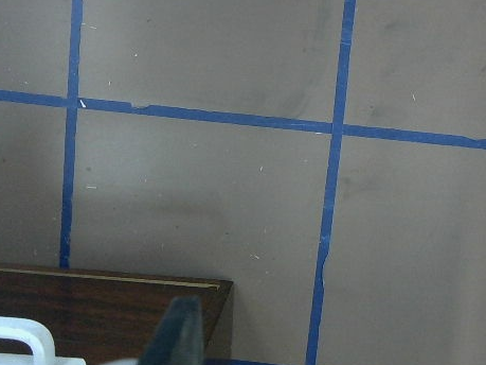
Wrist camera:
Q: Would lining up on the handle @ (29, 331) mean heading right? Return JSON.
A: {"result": false}
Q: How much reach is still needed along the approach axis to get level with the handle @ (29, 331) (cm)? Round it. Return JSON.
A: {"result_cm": 13}
